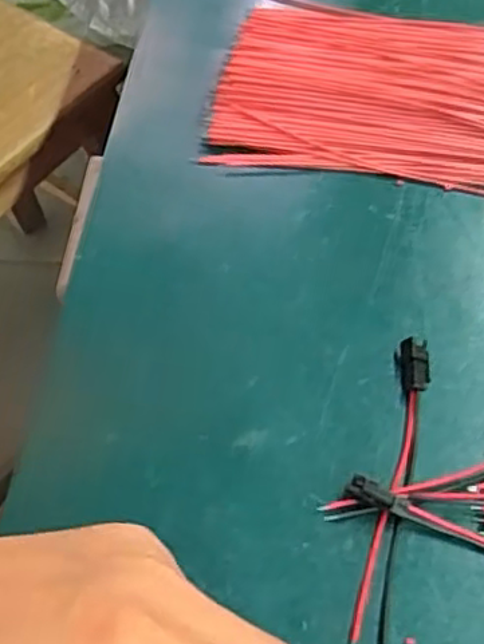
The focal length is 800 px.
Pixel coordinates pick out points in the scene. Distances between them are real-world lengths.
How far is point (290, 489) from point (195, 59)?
0.680 feet

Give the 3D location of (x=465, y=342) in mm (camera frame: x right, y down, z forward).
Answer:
(81, 7, 287)

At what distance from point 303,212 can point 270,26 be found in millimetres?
104

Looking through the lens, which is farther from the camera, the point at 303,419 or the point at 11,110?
the point at 11,110

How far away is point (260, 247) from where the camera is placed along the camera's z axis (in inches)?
11.95

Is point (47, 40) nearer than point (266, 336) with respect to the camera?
No

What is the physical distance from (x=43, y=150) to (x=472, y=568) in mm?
538

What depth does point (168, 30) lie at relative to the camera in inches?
14.74

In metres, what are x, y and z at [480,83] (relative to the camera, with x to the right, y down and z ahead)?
(0.103, -0.103, 0.337)

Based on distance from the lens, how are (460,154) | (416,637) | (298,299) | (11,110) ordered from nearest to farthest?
(416,637)
(298,299)
(460,154)
(11,110)

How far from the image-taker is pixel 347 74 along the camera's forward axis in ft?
1.107

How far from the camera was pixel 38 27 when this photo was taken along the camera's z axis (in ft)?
2.245

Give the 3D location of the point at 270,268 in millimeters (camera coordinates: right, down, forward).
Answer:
(11, -20, 299)

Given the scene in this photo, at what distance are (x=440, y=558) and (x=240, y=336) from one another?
0.320ft

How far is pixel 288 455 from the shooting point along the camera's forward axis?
26.3cm

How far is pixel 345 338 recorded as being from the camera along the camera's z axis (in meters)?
0.285

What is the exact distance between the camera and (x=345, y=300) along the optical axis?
0.293 m

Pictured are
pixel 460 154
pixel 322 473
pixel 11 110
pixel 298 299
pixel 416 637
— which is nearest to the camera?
pixel 416 637

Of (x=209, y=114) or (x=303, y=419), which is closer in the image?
(x=303, y=419)

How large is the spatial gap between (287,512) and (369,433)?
0.039 meters

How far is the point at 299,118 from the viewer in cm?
33.0

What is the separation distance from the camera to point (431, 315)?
292 millimetres

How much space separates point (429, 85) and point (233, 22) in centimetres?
10.1
